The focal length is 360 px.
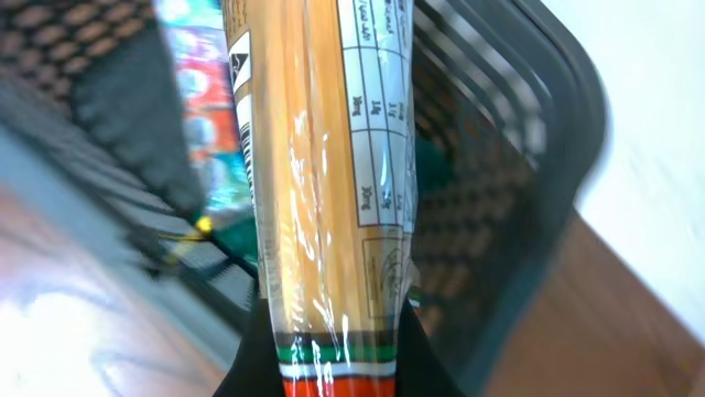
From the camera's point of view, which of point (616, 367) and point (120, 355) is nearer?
point (120, 355)

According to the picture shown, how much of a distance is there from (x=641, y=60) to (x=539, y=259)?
320 millimetres

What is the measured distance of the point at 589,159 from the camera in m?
0.238

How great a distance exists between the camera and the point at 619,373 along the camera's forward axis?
0.547 meters

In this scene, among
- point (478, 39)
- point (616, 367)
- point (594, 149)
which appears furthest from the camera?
point (616, 367)

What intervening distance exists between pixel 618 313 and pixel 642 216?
170mm

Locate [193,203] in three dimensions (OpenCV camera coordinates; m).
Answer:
(-0.164, 0.007, 0.375)

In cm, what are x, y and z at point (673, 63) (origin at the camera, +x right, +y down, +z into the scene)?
(32.9, -13.5, 36.0)

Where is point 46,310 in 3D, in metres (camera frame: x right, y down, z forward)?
(-0.304, 0.114, 0.355)

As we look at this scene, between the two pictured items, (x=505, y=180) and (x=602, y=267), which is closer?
(x=505, y=180)

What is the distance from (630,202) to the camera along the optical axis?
0.509 m

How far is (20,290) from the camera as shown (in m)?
0.352

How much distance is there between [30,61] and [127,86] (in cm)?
7.9

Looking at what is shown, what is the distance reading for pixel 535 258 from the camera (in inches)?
8.04

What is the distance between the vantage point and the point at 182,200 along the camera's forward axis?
376 mm

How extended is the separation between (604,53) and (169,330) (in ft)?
1.855

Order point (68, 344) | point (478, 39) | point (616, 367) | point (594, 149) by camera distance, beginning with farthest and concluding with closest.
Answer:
1. point (616, 367)
2. point (68, 344)
3. point (478, 39)
4. point (594, 149)

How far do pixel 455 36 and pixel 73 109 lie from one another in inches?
15.00

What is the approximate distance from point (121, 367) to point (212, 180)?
21.3 cm

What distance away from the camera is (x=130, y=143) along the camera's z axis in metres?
0.376

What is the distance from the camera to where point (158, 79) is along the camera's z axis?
14.95 inches

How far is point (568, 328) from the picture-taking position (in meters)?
0.537

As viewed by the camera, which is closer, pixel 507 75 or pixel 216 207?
pixel 507 75
